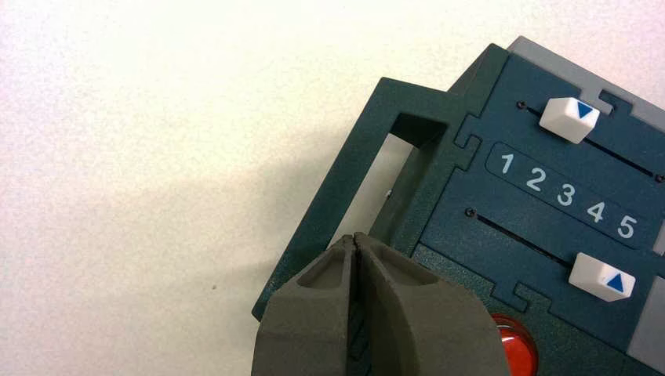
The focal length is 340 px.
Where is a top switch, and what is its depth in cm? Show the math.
Location: (568, 119)
Opposite edges: (560, 135), (577, 100)
Size in pixels = √((577 − 560)² + (135 − 100)²) = 39 px
Actual size ≈ 1.5 cm
Depth = focal length × actual size / size in pixels = 340 × 1.5 / 39 = 13.1 cm
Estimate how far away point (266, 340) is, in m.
0.070
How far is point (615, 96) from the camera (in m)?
0.154
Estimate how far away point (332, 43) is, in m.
0.242
